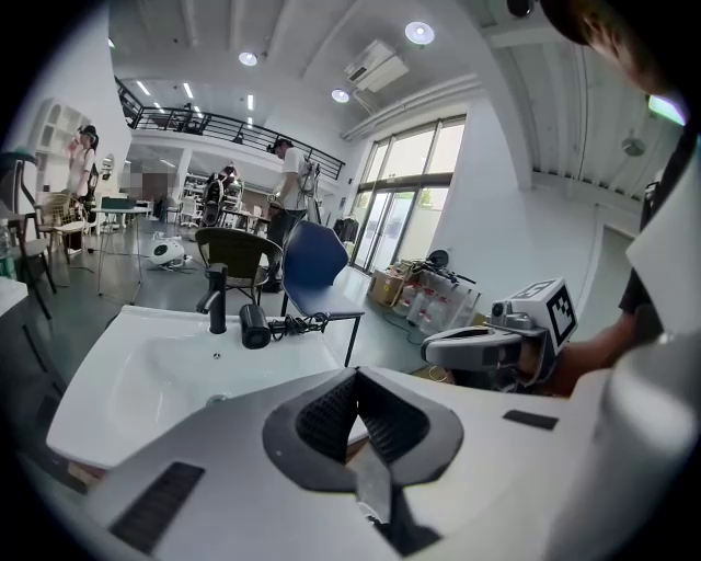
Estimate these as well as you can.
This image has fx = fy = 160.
| the spot at pixel (349, 159) depth (from camera) | 5.11 m. |
| the hair dryer depth (from camera) | 0.35 m. |
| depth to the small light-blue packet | Not in the image. |
